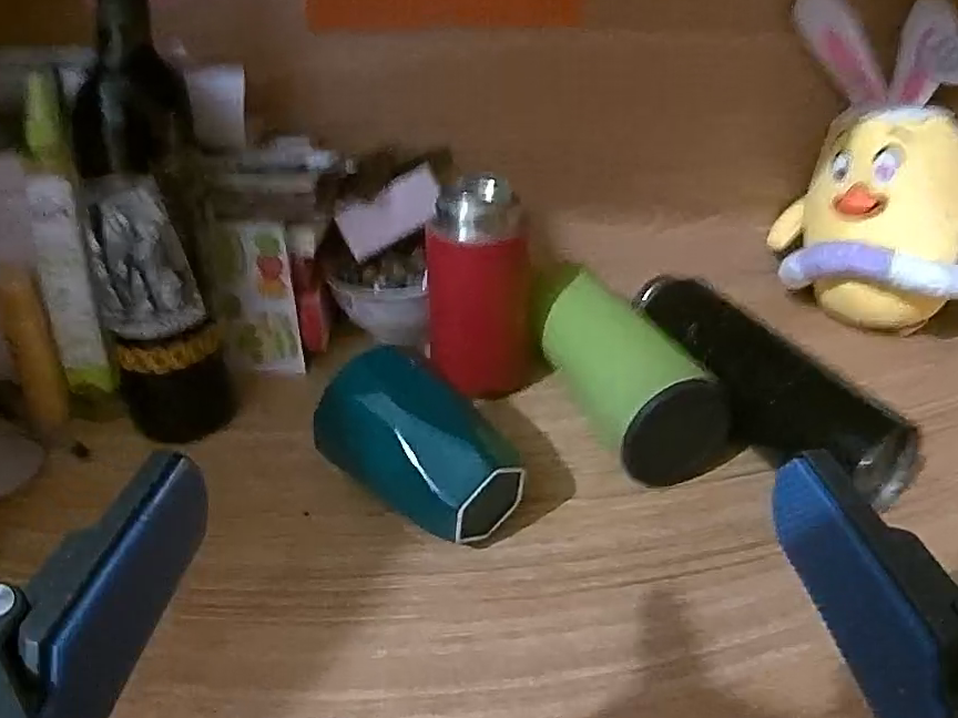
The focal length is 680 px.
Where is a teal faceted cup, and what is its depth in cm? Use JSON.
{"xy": [420, 445], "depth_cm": 29.4}
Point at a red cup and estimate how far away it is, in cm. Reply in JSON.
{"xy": [478, 285], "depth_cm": 38.7}
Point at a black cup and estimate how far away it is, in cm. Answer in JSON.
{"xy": [781, 385], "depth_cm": 32.8}
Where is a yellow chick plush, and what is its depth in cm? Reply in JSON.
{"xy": [892, 224], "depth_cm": 43.2}
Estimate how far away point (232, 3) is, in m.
0.453
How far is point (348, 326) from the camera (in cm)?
50.2
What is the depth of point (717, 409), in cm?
33.1
